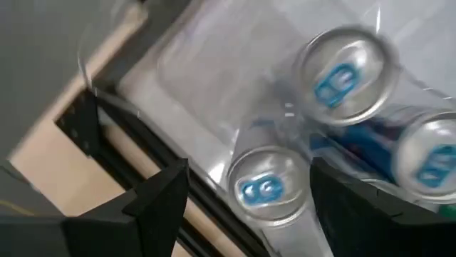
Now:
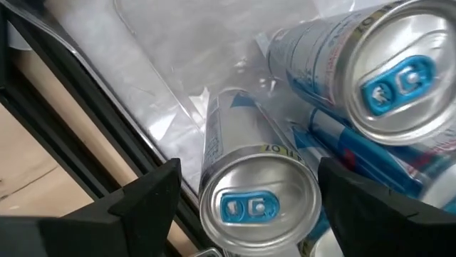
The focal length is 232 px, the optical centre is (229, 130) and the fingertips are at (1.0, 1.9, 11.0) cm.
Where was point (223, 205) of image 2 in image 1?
[243, 190]
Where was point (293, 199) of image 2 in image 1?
[294, 179]
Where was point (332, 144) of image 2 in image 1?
[340, 142]
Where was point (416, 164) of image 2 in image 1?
[390, 136]
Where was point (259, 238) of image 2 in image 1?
[277, 213]
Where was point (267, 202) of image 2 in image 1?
[274, 184]
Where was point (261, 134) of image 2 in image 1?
[265, 139]
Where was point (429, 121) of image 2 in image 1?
[375, 102]
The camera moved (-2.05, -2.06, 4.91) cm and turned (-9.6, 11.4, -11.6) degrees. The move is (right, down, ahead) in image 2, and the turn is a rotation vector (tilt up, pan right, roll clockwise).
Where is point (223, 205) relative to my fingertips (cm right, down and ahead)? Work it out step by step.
In image 1: (243, 190)
Lens distortion: small
Corrected for the turn = (243, 190) rotated by (9.6, -11.4, 11.6) degrees = (189, 147)
Disparity in y = 147 - 205 = -58 px
Pixels from centre = 147 - 130 = 17 px
Depth = (focal length * move down - pixels from centre * move ahead) / disparity = (232 * (-2.06) - 17 * 4.91) / (-58) = (-477.92 - 83.47) / (-58) = -561.39 / (-58) = 9.7 cm
Right of the camera = (x - centre x) * depth / focal length = (223 - 229) * 9.7 / 232 = -0.3 cm
Down from the camera = (y - centre y) * depth / focal length = (205 - 130) * 9.7 / 232 = 3.1 cm
From the fingertips = (right, down, depth) - fingertips = (-0.3, 3.1, 9.7) - (1.0, 1.9, 11.0) = (-1.3, 1.2, -1.3) cm
Would the fingertips close on that exact spot? yes
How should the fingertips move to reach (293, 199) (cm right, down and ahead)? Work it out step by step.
In image 1: (294, 179)
Lens distortion: small
Corrected for the turn = (294, 179) rotated by (9.6, -11.4, 11.6) degrees = (239, 145)
Disparity in x = 239 - 293 = -54 px
Pixels from centre = 239 - 229 = 10 px
Depth = (focal length * move right - pixels from centre * move ahead) / disparity = (232 * (-2.05) - 10 * 4.91) / (-54) = (-475.6 - 49.1) / (-54) = -524.7 / (-54) = 9.7 cm
Right of the camera = (x - centre x) * depth / focal length = (293 - 229) * 9.7 / 232 = 2.7 cm
Down from the camera = (y - centre y) * depth / focal length = (199 - 130) * 9.7 / 232 = 2.9 cm
From the fingertips = (right, down, depth) - fingertips = (2.7, 2.9, 9.7) - (1.0, 1.9, 11.0) = (1.7, 1.0, -1.3) cm
Would the fingertips close on that exact spot? yes
